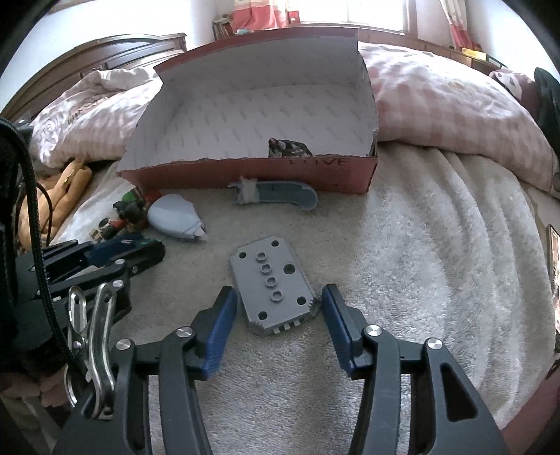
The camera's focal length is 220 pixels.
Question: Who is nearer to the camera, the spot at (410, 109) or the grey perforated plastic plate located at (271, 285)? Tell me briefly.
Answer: The grey perforated plastic plate located at (271, 285).

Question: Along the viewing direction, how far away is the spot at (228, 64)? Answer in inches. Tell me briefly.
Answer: It's roughly 8.2 inches from the lens.

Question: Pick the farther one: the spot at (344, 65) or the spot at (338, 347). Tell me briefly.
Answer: The spot at (344, 65) is further away.

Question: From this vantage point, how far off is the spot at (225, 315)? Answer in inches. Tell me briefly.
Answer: Approximately 3.7 inches.

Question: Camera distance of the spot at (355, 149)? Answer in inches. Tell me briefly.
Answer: Approximately 7.4 inches.

